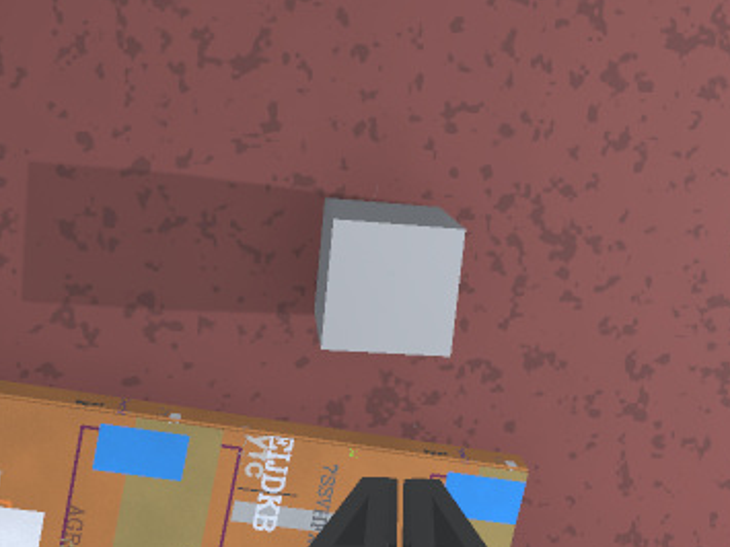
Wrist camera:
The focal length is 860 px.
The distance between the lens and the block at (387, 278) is 27.1 centimeters.
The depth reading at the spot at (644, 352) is 33.3 centimeters.
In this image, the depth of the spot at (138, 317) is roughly 30.8 centimeters.
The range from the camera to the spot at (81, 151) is 29.2 centimeters.
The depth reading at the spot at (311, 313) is 31.4 centimeters.
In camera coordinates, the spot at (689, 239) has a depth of 32.3 centimeters.
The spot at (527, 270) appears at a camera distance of 31.9 centimeters.
